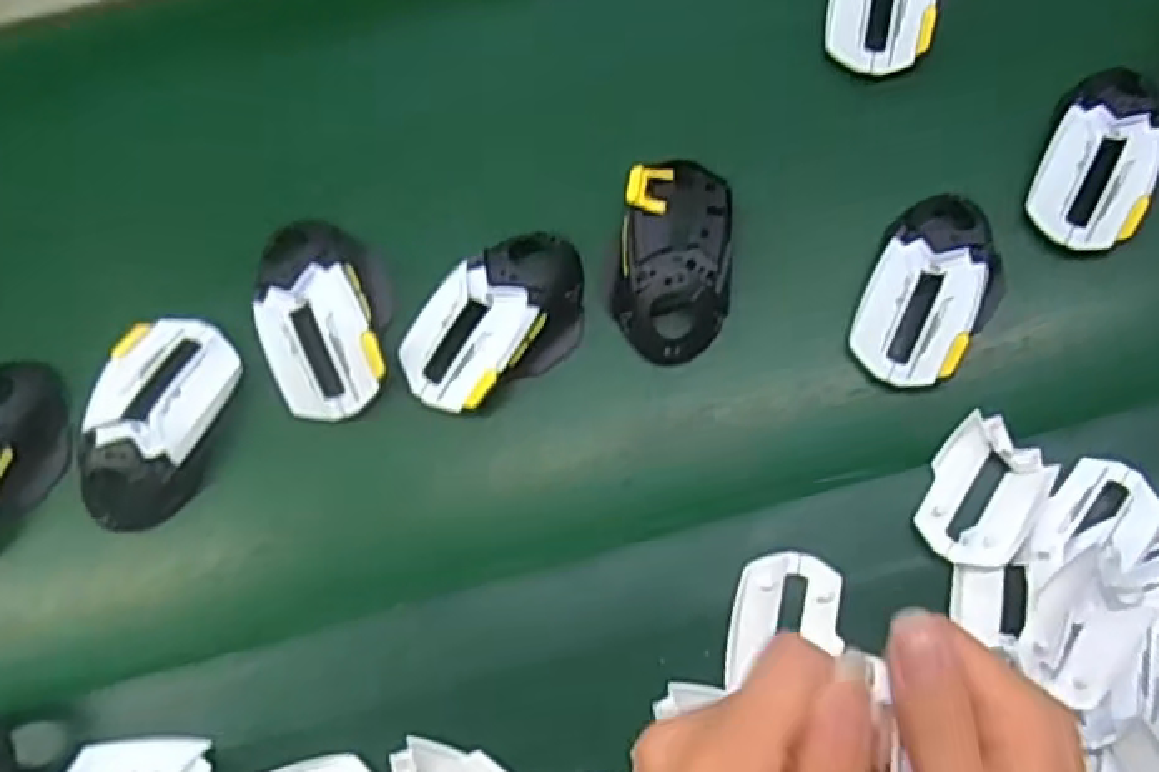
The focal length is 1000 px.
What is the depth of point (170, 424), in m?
0.549
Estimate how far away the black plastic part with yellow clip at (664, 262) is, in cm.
58.5
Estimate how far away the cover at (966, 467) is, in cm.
56.2
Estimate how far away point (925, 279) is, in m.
0.563
